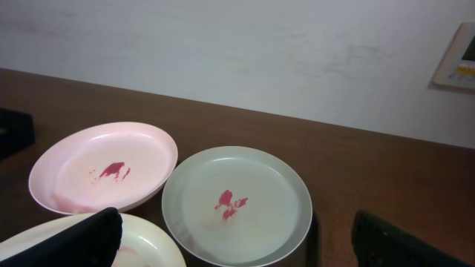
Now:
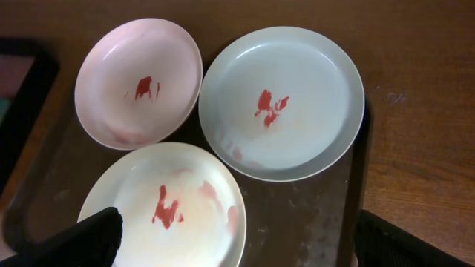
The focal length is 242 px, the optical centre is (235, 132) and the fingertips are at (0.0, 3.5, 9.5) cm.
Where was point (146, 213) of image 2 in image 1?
out of view
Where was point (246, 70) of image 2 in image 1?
[213, 174]
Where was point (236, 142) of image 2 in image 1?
[192, 229]
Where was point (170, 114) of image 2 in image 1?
[131, 194]
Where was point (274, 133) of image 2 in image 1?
[231, 226]
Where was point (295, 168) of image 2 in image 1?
[247, 264]
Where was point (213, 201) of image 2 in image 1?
out of view
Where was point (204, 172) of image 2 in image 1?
[150, 254]
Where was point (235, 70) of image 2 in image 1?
[203, 171]
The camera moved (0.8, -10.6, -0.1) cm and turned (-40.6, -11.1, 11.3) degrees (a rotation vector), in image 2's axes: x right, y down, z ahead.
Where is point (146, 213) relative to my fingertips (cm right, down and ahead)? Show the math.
Match in image 1: out of view, so can't triangulate
Depth by eye ≈ 27.9 cm
Right of the camera ≈ -10.3 cm
Down from the camera ≈ 9.5 cm
Offset = (right, down, depth) - fingertips = (-10.3, 9.5, 27.9) - (0.0, 3.5, 9.5) = (-10.3, 6.0, 18.4) cm
Between the fingers? no
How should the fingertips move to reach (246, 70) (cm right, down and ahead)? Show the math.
Match in image 1: (213, 174)
Lens distortion: small
With the camera's turn undone = (213, 174) rotated by (40.6, 11.1, -11.3) degrees = (253, -12)
Shift in y = -12 - 70 = -82 px
Pixels from centre = -12 - 132 = -144 px
Depth = (focal length × move down - pixels from centre × move ahead) / shift = (242 × (-10.6) - (-144) × (-0.1)) / (-82) = (-2565.2 - 14.4) / (-82) = -2579.6 / (-82) = 31.5 cm
Right of the camera = (x - centre x) × depth / focal length = (246 - 235) × 31.5 / 242 = 1.4 cm
Down from the camera = (y - centre y) × depth / focal length = (70 - 132) × 31.5 / 242 = -8.1 cm
Offset = (right, down, depth) - fingertips = (1.4, -8.1, 31.5) - (0.0, 3.5, 9.5) = (1.4, -11.6, 22.0) cm
Between the fingers? no
